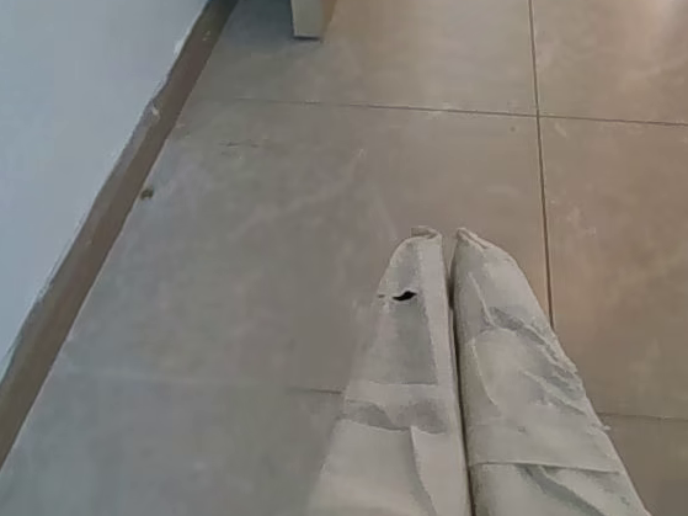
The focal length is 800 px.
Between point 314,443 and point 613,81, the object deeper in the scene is point 613,81.
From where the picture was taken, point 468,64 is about 5 feet away.
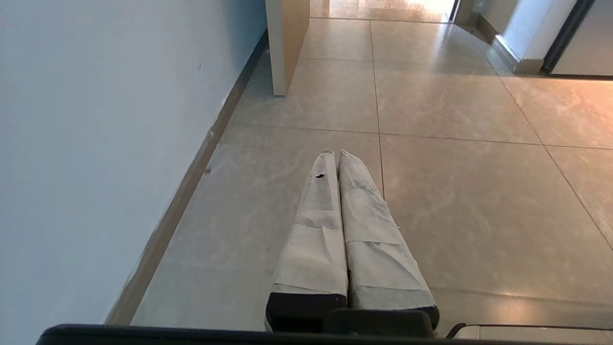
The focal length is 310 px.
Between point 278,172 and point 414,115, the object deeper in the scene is point 414,115.
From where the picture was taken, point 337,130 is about 4 feet away.
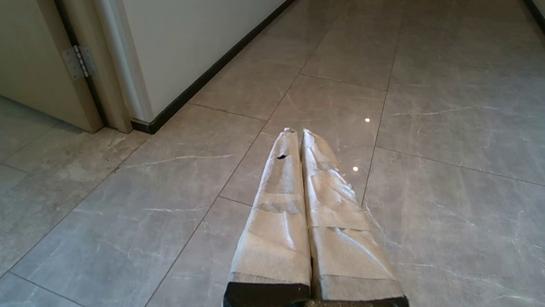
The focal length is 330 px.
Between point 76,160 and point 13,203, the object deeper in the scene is point 76,160.
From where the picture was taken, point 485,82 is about 5 feet away.
